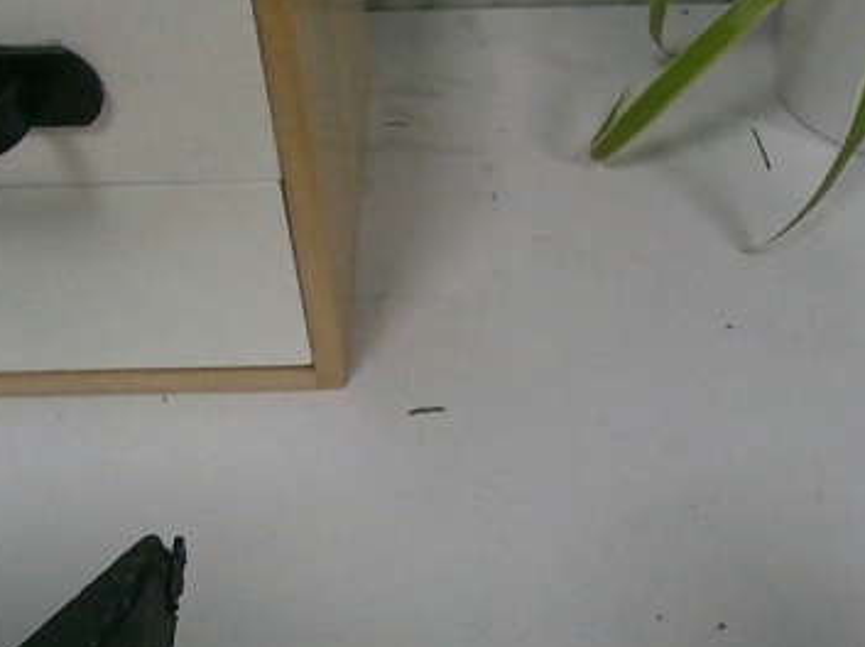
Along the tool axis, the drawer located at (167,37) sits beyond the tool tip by 22.7 cm.
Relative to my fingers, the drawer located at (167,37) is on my left.
